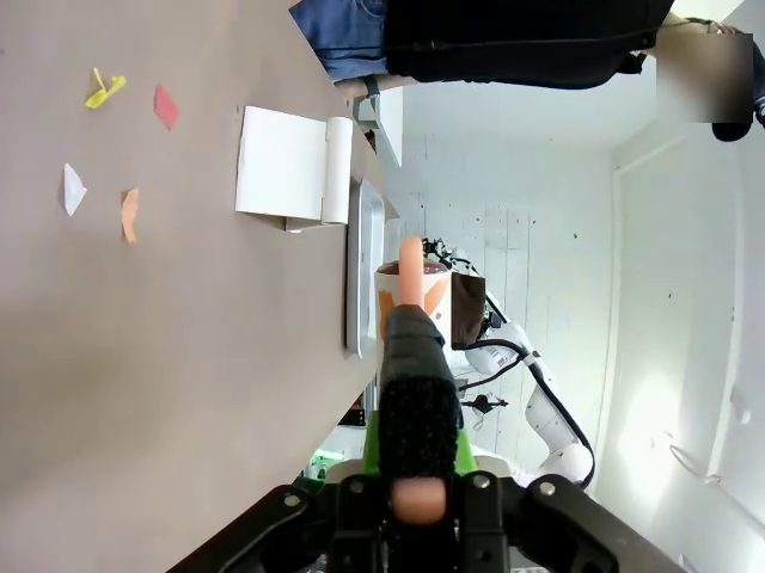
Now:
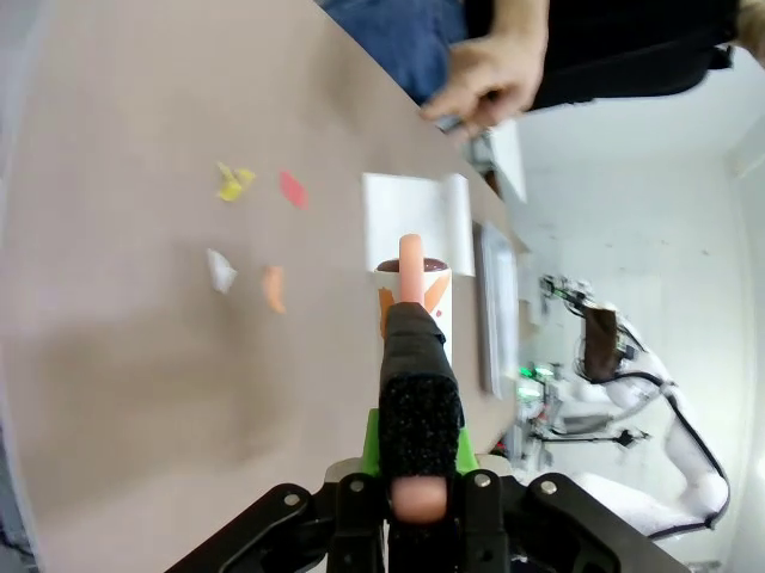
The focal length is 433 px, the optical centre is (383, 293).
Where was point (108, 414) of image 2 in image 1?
out of view
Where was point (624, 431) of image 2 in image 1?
[479, 396]
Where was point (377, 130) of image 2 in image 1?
[266, 63]
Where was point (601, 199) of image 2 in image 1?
[478, 174]
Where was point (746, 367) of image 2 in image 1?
[608, 349]
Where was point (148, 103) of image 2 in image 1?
out of view
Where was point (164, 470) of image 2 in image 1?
[3, 429]
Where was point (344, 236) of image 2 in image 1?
[216, 169]
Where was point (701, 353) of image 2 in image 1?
[562, 331]
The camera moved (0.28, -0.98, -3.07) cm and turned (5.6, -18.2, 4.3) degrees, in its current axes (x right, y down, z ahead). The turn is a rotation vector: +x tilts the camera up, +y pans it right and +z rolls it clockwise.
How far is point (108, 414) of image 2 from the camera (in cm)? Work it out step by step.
In image 1: out of view, so can't triangulate
Depth by eye ≈ 18.1 cm
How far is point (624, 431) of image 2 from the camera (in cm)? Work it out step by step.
In image 1: (479, 396)
Lens distortion: too large to triangulate
Depth by eye ≈ 241.6 cm
